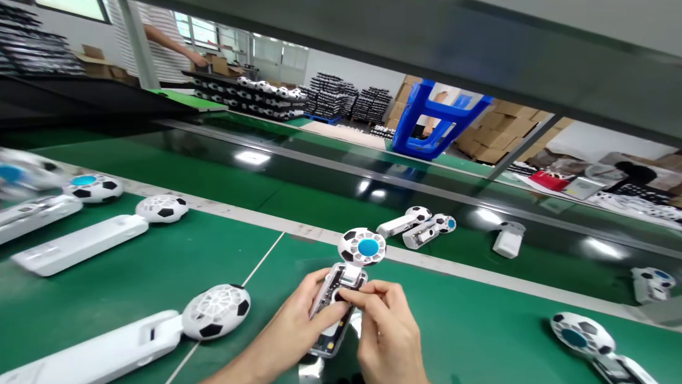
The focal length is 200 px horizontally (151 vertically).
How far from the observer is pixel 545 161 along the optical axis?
5.78 m

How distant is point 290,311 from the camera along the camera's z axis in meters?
0.21

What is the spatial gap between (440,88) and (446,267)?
75.69 inches

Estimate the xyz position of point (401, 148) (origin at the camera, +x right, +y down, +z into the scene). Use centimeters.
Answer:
(33.4, -31.6, 105.5)

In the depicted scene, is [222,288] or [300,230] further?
[300,230]

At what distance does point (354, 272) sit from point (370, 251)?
41mm

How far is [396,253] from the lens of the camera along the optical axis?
1.327 feet

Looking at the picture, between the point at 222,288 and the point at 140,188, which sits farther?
the point at 140,188

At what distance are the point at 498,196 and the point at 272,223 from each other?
4.170 ft

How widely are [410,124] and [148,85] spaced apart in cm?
132.6

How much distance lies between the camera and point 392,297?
0.20m

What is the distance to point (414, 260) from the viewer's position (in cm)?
39.5

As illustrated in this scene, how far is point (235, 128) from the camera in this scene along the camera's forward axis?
47.99 inches

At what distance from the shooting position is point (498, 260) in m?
0.51

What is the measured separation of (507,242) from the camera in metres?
0.48

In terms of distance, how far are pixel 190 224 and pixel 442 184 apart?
1.16 meters

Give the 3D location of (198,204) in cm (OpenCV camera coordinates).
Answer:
(-28.6, 3.1, 40.9)

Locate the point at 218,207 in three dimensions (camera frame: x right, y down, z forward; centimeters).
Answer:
(-24.8, 4.1, 41.3)

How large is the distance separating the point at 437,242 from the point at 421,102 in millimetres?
826

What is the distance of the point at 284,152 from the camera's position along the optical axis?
29.11 inches
